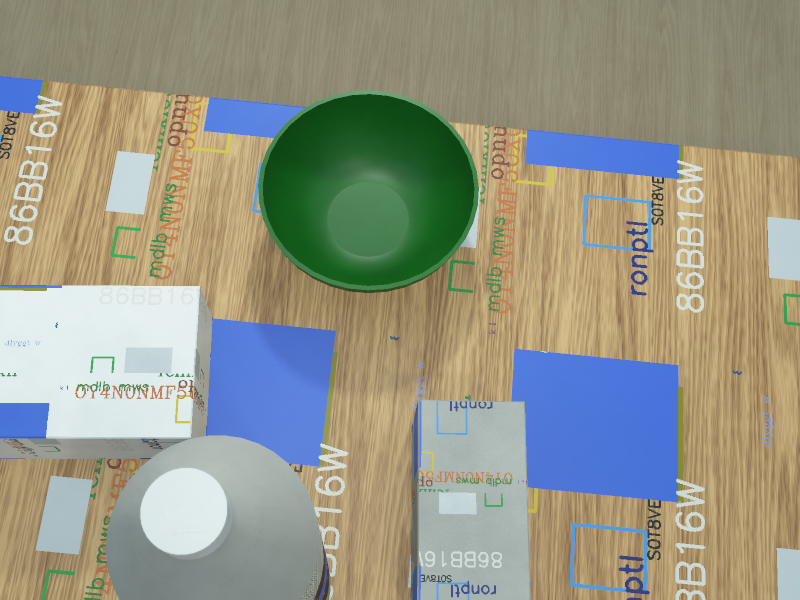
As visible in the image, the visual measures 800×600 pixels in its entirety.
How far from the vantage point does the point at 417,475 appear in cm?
61.5

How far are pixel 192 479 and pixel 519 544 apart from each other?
278mm

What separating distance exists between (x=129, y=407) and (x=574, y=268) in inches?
12.44

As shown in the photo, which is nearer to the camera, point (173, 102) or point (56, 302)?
point (56, 302)

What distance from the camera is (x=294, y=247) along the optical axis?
0.710m

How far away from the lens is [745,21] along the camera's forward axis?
164.5 cm

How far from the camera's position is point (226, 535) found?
38.0cm

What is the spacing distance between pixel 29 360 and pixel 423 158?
0.966 ft

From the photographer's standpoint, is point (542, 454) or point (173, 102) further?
point (173, 102)

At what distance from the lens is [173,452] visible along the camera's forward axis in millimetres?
442

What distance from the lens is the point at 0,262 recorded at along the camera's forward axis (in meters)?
0.726

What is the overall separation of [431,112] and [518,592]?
31.9cm

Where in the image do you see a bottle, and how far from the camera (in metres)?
(216, 527), 0.367 metres

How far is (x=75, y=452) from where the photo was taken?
663 millimetres

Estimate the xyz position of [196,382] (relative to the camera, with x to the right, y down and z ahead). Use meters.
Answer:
(-0.124, 0.050, 0.648)

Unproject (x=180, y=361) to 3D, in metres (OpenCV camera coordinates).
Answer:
(-0.133, 0.037, 0.642)

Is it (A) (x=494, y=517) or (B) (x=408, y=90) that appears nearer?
(A) (x=494, y=517)

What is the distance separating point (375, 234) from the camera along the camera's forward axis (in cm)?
74.0
